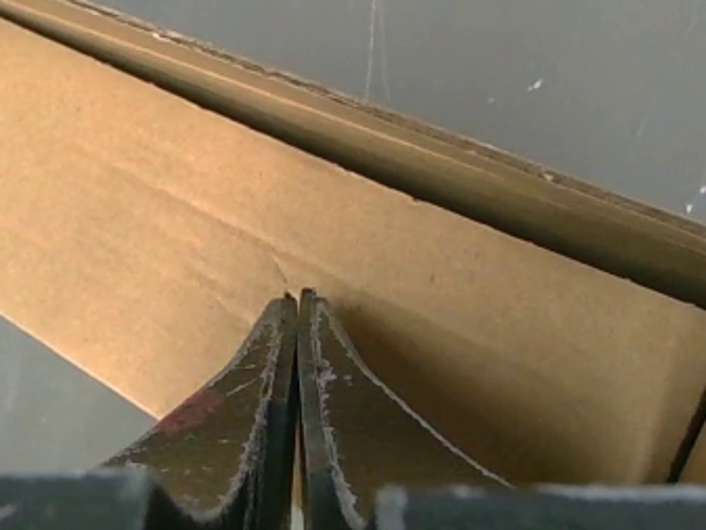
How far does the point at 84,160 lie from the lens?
176 millimetres

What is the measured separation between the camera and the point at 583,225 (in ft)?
0.492

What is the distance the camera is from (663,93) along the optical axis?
32.5 cm

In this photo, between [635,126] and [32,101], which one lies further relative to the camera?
[635,126]

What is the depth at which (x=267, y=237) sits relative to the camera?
16.0 cm

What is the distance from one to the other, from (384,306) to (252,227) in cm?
3.1

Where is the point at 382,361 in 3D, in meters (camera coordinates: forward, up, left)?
(0.149, -0.017, -0.005)

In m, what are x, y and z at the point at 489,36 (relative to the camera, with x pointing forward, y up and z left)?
(0.352, 0.099, -0.059)

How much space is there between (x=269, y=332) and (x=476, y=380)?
0.040 m

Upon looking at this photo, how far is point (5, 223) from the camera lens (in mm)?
177

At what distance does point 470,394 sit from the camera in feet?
0.473

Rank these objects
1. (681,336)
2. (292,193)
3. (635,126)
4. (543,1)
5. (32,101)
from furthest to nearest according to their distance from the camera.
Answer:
(543,1), (635,126), (32,101), (292,193), (681,336)

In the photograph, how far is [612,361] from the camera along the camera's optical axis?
140 mm

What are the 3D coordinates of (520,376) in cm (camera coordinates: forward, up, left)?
(14.3, -1.9, -2.8)

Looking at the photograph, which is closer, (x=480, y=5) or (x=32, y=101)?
(x=32, y=101)

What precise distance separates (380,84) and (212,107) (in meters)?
0.189

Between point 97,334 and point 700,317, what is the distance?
112mm

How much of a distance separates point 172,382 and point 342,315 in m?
0.035

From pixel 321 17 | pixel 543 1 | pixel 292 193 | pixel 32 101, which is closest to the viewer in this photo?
pixel 292 193

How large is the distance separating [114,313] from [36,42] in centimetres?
7.2

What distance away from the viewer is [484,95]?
0.346 m

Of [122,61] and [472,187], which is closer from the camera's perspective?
[472,187]

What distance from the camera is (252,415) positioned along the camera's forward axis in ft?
0.305
